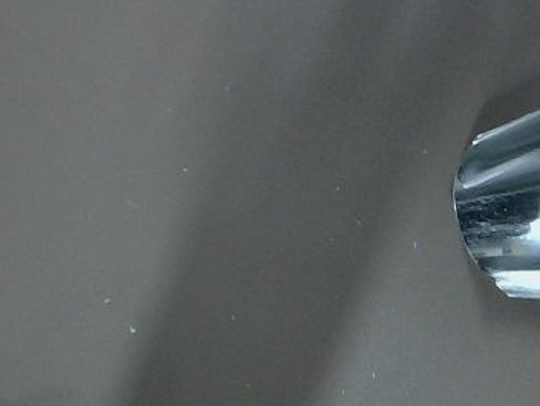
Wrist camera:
When you look at this picture and think about how far things are from the camera, which would you say is nearer, pixel <120, 204> or pixel <479, 149>?
pixel <479, 149>

I'd like the distance from the camera to pixel <230, 62>. (Unit: mm)
342

Does pixel <179, 236> fall at a range of less than 160mm from the camera?
No

Compute the depth of pixel <459, 313> in camera coordinates. (Unit: mm)
328

how far away is pixel <159, 232> from the camera in this shot
(Unit: mm)
351

